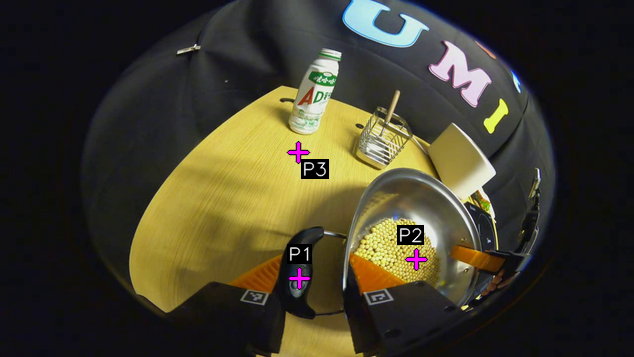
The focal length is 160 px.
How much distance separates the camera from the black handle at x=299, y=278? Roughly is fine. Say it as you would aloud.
Eighty-three millimetres
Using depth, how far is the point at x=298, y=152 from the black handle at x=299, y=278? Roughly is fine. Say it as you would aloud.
Two hundred sixteen millimetres
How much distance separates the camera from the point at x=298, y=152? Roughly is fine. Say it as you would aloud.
Two hundred fifty-nine millimetres
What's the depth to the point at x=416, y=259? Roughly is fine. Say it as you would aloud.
One hundred eighty millimetres
